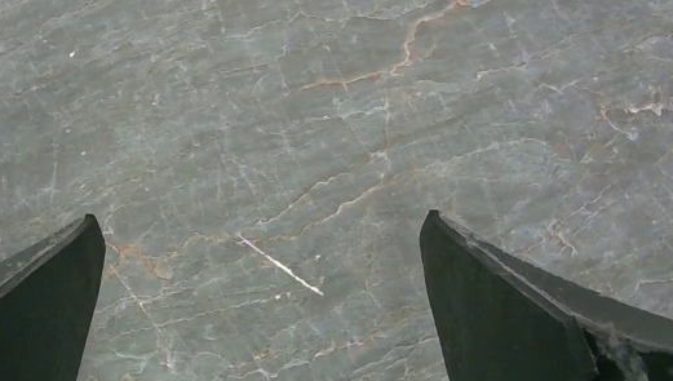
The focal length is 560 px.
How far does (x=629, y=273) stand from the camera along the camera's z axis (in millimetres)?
342

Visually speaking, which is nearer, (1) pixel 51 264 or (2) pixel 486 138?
(1) pixel 51 264

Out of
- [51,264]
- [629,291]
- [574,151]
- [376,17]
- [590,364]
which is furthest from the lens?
[376,17]

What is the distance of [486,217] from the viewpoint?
35.8 cm

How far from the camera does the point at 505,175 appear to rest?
1.210 ft

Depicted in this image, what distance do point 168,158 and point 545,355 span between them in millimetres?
339

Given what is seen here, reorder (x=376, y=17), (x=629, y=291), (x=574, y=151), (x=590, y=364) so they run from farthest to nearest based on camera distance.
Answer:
(x=376, y=17)
(x=574, y=151)
(x=629, y=291)
(x=590, y=364)

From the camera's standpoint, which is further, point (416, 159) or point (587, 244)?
point (416, 159)

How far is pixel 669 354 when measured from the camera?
66 mm

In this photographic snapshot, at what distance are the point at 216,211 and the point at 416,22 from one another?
202 mm

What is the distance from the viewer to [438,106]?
39.1cm

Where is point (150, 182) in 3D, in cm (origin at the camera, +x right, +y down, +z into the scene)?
(-13.2, -0.5, 38.3)

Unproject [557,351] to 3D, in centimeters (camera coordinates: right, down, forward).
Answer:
(3.2, 2.3, 8.7)

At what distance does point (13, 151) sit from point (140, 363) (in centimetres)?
19.7

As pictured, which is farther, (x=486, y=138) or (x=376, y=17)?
(x=376, y=17)

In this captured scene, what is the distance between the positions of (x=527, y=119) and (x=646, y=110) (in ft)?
0.237

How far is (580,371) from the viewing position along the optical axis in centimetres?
8.1

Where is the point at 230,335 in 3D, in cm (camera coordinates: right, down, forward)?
(-6.5, 8.8, 34.0)

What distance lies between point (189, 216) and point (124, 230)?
0.047m

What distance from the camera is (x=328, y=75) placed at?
40.6 cm

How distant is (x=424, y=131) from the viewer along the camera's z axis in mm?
384

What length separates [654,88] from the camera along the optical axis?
385 millimetres

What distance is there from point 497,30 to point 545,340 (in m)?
0.358
